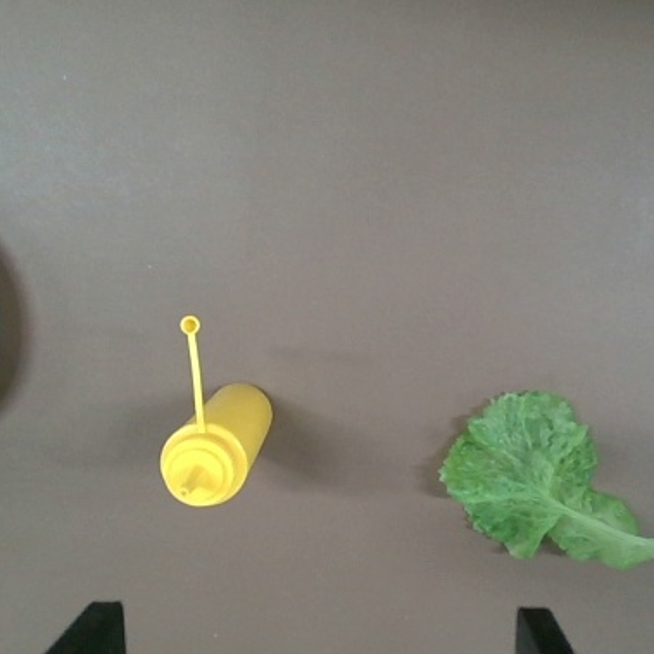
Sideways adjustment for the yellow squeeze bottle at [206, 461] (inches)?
Around 2.9 inches left.
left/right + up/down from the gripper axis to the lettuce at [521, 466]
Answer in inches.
Go 4.9 inches right and 1.6 inches down.
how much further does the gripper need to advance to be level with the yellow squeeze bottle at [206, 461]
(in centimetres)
18.8 centimetres forward.
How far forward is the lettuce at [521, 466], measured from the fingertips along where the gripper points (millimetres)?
Around 320 millimetres to go.
